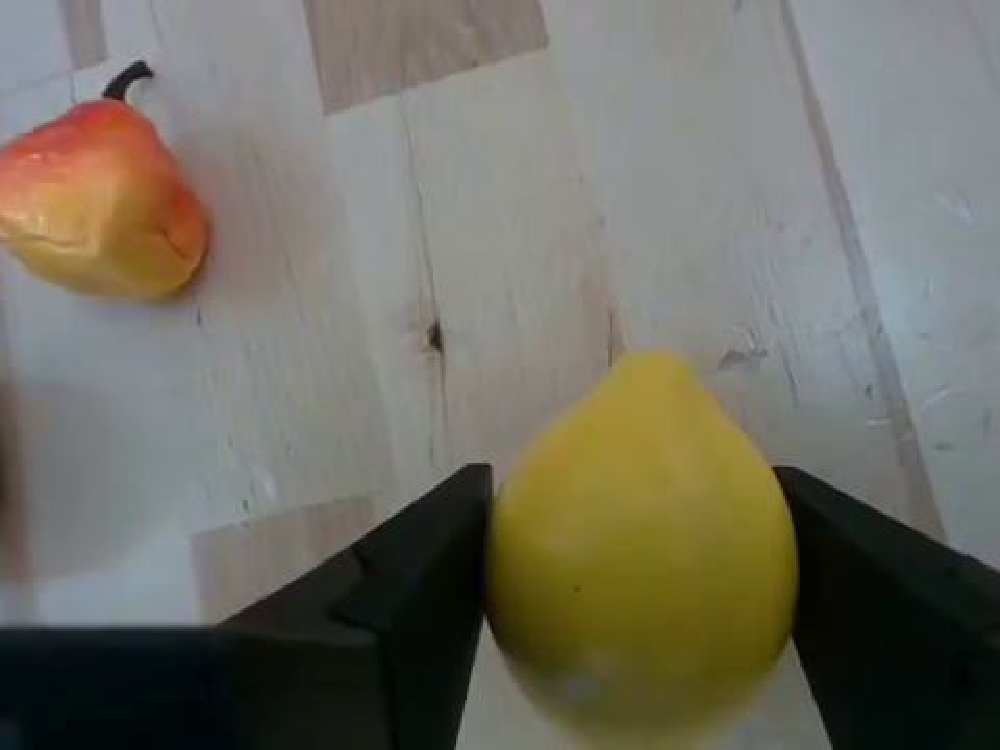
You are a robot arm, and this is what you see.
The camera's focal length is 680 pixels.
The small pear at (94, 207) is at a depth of 110 mm.
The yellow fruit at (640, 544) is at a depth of 77 mm.
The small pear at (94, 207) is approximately 30 mm in width.
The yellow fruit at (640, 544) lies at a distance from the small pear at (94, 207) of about 103 mm.
